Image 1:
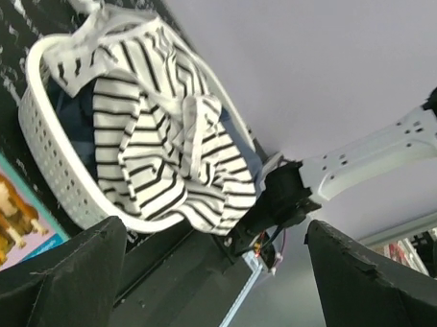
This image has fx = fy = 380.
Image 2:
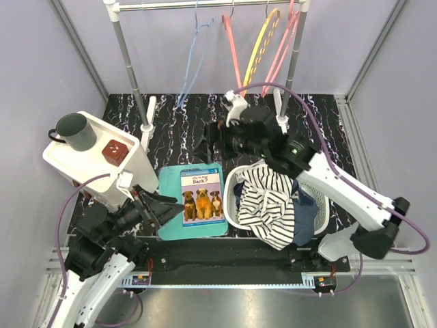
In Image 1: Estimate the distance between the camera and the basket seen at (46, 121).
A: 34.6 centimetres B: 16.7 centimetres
A: 34.6 centimetres

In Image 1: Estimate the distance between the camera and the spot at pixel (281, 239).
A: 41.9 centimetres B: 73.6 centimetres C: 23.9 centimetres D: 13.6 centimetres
B: 73.6 centimetres

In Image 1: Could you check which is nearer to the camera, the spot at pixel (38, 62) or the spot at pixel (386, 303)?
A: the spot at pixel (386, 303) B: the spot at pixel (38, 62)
A: the spot at pixel (386, 303)

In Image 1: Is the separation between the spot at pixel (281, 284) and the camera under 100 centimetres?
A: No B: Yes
B: Yes

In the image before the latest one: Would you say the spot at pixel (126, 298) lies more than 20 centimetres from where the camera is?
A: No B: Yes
B: Yes

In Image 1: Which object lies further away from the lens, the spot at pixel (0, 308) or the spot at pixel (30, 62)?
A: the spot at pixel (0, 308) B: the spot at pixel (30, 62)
B: the spot at pixel (30, 62)

